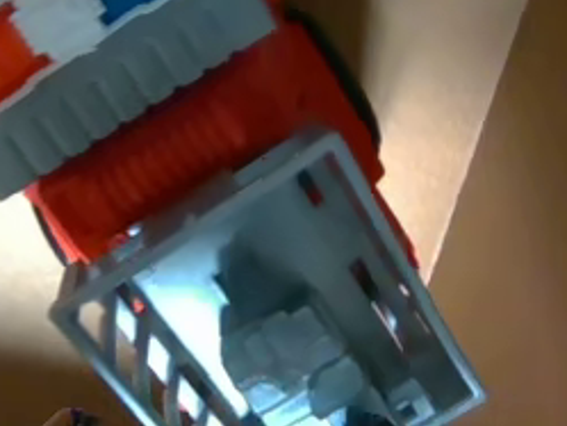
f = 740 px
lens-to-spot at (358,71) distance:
16 centimetres
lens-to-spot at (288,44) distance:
10 centimetres
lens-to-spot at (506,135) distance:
16 centimetres
